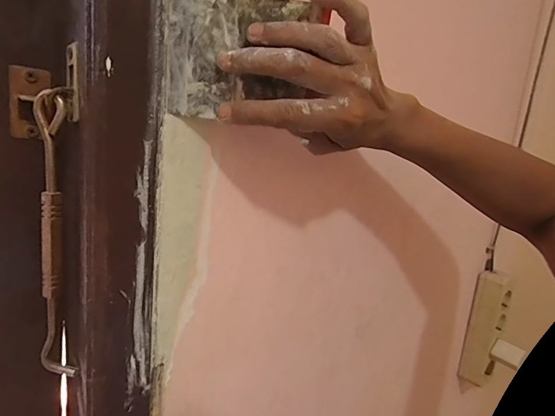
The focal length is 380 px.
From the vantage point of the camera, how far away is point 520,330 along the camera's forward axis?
67.2 centimetres

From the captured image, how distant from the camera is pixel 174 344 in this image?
299 mm

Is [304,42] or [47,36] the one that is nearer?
[304,42]

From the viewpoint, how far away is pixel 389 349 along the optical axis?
0.525 meters

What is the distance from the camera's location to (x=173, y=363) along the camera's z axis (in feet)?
0.995

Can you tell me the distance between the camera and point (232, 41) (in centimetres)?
24.9

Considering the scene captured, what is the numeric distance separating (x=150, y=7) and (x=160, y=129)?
0.075m

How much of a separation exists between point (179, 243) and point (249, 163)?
84 mm

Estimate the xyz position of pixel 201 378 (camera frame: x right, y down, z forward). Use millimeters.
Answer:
(-65, 146, 330)

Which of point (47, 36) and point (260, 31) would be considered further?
point (47, 36)

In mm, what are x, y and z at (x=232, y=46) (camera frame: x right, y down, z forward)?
(-29, -105, 250)

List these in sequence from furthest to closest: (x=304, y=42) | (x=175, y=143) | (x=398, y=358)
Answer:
(x=398, y=358) → (x=175, y=143) → (x=304, y=42)

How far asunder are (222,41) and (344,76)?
0.269 ft

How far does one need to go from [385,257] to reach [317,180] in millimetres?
165

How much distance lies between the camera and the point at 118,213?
25.7cm

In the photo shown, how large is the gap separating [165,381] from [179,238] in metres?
0.117

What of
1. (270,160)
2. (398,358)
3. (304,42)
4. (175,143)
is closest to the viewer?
(304,42)

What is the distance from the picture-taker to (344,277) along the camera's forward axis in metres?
0.428

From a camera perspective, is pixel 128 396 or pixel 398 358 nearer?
pixel 128 396

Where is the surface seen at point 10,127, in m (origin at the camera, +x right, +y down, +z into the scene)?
(-0.192, -0.058, 0.277)

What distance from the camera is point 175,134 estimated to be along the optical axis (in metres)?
0.270

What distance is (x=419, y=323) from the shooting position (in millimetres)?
561

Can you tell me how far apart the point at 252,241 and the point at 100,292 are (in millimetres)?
127
